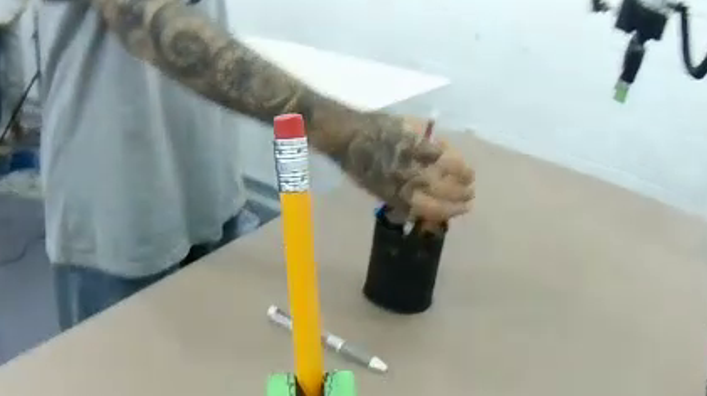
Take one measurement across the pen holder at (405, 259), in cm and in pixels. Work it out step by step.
Real size ≈ 7.5 cm
Edges: (369, 257), (437, 271)
Size in pixels = √((437 - 369)² + (271 - 257)²) = 69 px
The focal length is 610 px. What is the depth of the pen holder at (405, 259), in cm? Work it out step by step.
Distance from the camera = focal length × real size / size in pixels = 610 × 7.5 / 69 = 66.3 cm
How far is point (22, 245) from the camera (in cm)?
231.7
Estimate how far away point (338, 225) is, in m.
0.821
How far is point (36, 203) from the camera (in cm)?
262.7
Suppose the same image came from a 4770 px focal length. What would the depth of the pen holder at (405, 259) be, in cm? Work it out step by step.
Distance from the camera = focal length × real size / size in pixels = 4770 × 7.5 / 69 = 518.5 cm
